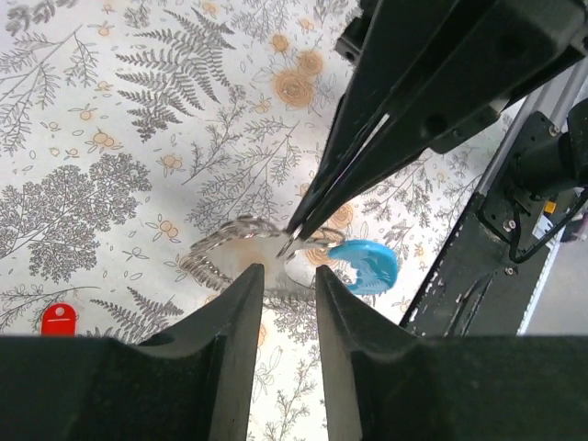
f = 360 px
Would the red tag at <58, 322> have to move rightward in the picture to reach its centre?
Yes.
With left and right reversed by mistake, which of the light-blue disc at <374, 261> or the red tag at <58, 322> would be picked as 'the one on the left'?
The light-blue disc.
